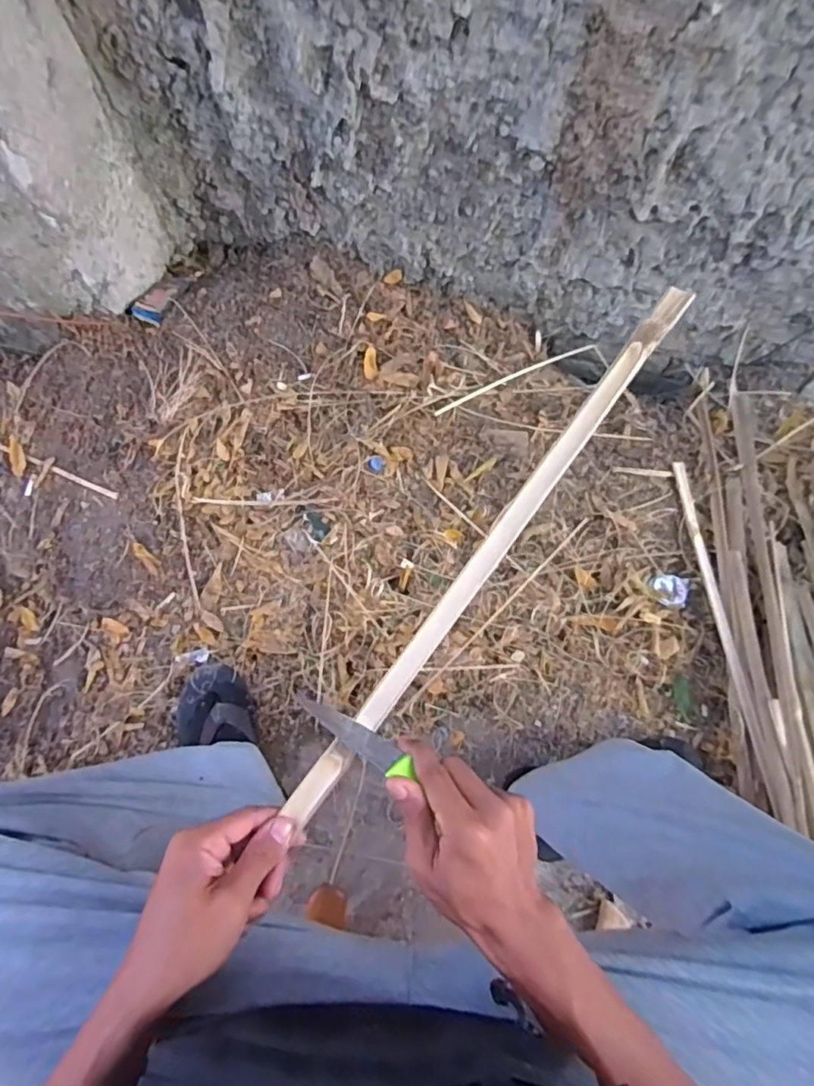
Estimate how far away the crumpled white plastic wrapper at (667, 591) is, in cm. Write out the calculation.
Opposite edges: (648, 587), (690, 587)
Actual size ≈ 6.1 cm
Size in the image = 690 - 648 = 42 px
Focal length ≈ 580 px
Distance = focal length · actual size / size in the image = 580 · 6.1 / 42 = 84.2 cm
